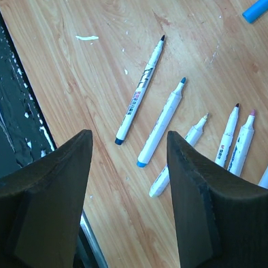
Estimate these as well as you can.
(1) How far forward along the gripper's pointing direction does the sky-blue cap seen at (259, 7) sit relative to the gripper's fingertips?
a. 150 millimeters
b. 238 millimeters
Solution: a
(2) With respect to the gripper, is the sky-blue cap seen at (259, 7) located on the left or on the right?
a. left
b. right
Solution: b
